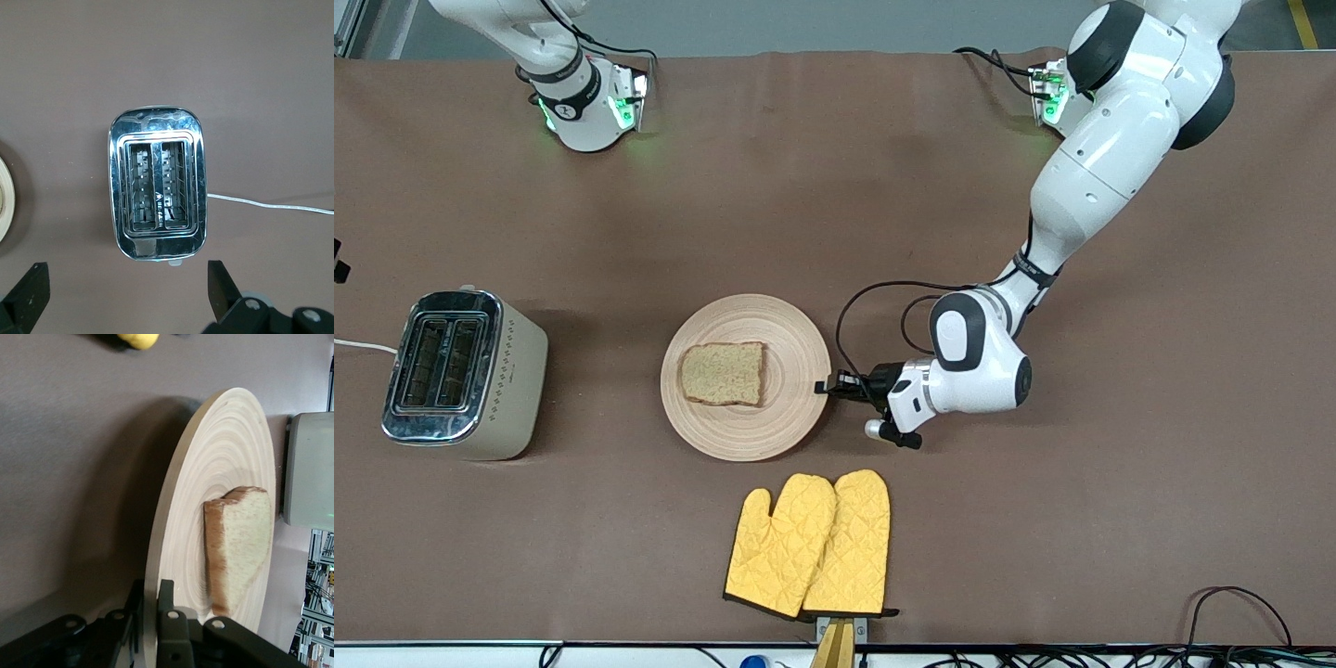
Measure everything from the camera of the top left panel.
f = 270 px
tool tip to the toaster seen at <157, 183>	27 cm
